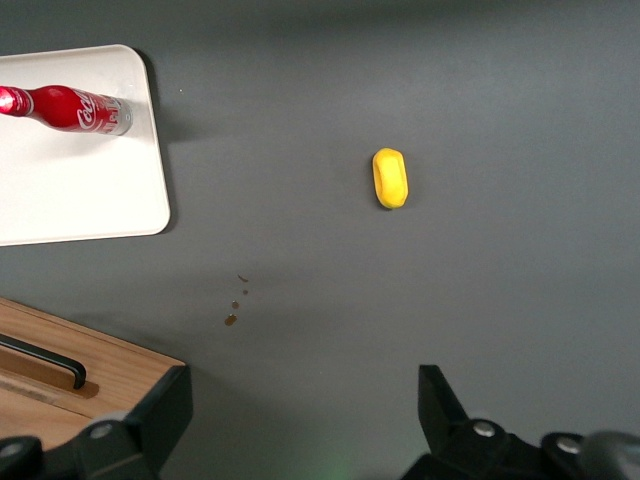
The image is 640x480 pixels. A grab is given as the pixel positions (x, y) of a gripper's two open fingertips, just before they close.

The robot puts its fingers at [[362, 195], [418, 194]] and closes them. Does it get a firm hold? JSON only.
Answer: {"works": true}

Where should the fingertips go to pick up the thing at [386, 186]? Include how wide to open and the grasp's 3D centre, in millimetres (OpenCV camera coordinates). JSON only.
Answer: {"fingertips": [[367, 181], [410, 175]], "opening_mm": 62, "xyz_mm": [90, -88, 543]}

